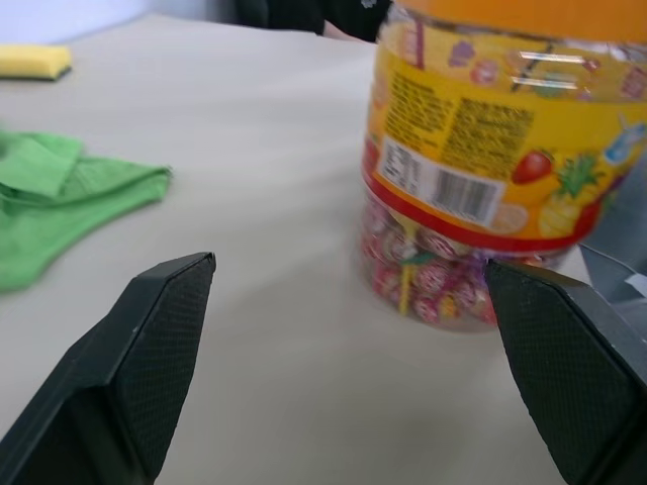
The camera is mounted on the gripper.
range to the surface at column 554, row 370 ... 7 centimeters
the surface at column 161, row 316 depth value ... 7 centimeters
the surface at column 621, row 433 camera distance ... 6 centimeters
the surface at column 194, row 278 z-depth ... 9 centimeters
